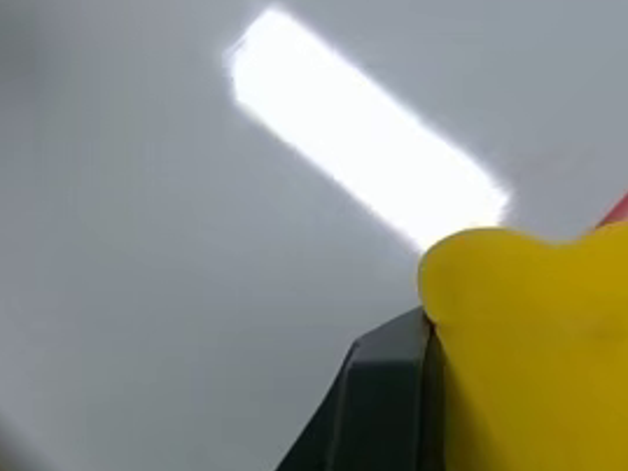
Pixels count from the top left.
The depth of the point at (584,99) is 15.5 cm.
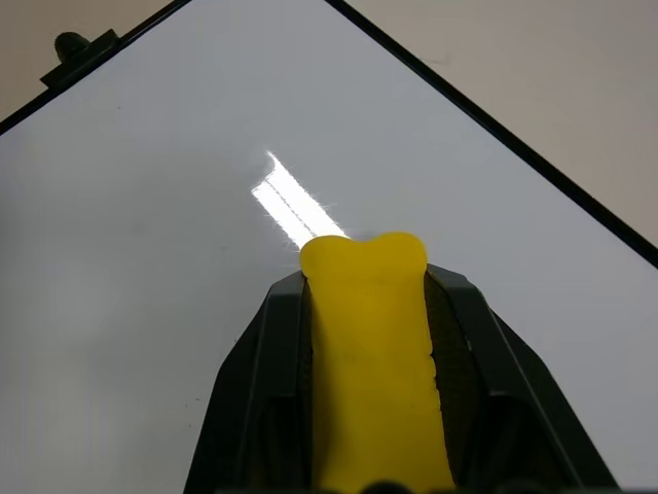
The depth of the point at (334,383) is 8.4 cm.
